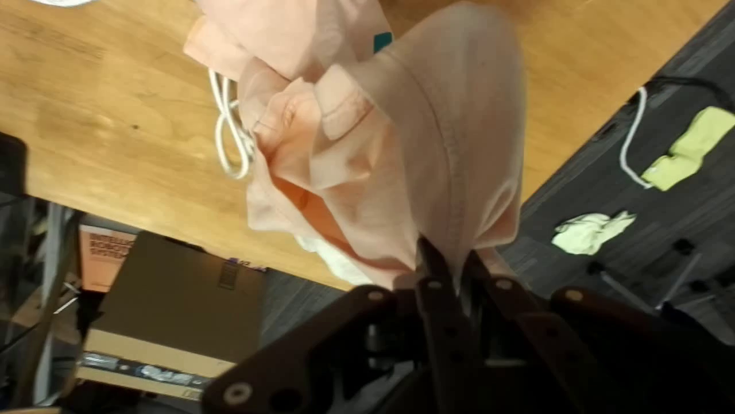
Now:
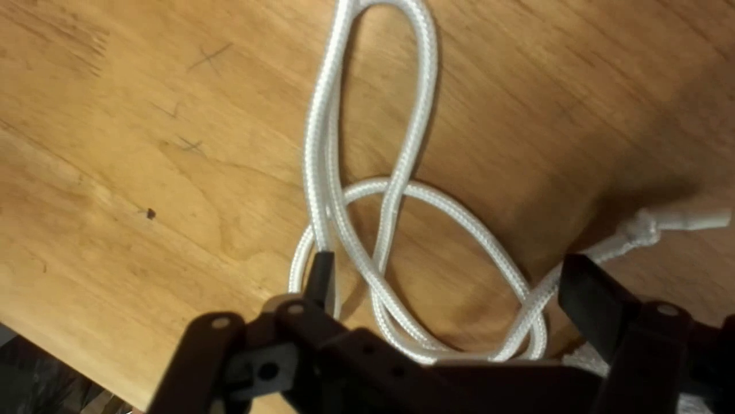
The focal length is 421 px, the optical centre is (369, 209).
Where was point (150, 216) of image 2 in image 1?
[135, 128]
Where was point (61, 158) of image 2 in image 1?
[81, 106]
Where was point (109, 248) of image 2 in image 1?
[113, 146]
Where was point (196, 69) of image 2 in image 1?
[151, 63]
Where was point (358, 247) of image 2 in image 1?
[237, 128]
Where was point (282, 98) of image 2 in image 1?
[193, 72]
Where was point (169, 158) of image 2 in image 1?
[142, 101]
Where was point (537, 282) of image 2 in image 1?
hidden
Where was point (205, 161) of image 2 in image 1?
[161, 100]
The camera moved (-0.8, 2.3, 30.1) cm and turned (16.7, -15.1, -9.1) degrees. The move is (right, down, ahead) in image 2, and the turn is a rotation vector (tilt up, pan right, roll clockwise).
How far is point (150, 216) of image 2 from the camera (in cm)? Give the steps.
Match in image 1: (135, 128)
Lens distortion: small
Without the rotation = (135, 128) rotated by (-16.7, 15.1, 9.1) degrees = (272, 230)
Parallax in x = 272 - 150 = 122 px
Pixels from centre = 272 - 369 = -97 px
Depth = (focal length · move right - pixels from centre · move ahead) / parallax = (421 · (-0.8) - (-97) · 30.1) / 122 = (-336.8 - (-2919.7)) / 122 = 2582.9 / 122 = 21.2 cm
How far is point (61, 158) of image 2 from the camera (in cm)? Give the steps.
Match in image 1: (81, 106)
Lens distortion: small
Without the rotation = (81, 106) rotated by (-16.7, 15.1, 9.1) degrees = (236, 206)
Parallax in x = 236 - 61 = 175 px
Pixels from centre = 236 - 369 = -133 px
Depth = (focal length · move right - pixels from centre · move ahead) / parallax = (421 · (-0.8) - (-133) · 30.1) / 175 = (-336.8 - (-4003.3)) / 175 = 3666.5 / 175 = 21.0 cm
